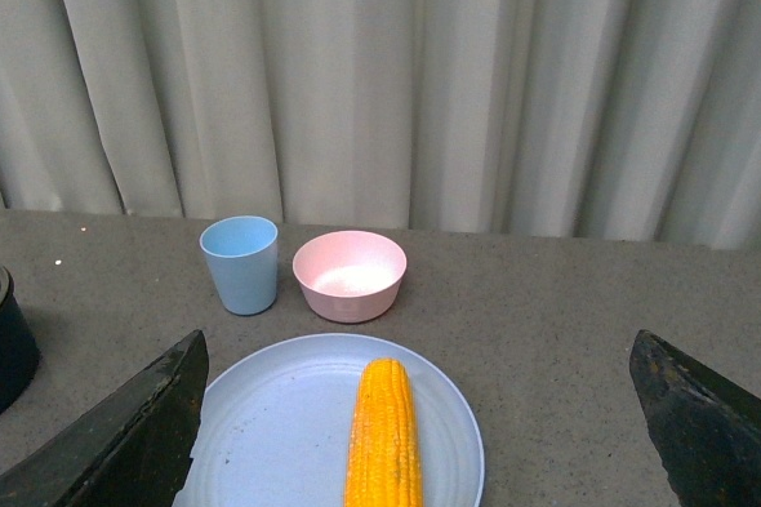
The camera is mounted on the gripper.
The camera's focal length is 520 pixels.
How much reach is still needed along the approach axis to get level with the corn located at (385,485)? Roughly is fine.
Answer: approximately 5 inches
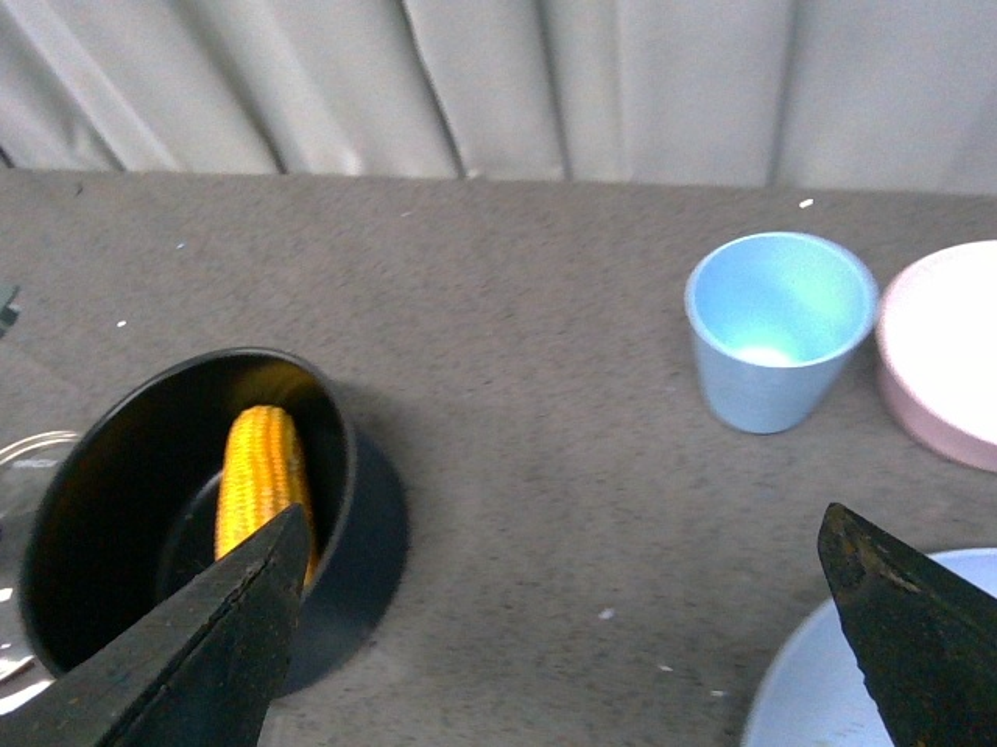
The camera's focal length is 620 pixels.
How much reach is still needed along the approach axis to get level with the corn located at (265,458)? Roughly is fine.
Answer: approximately 8 inches
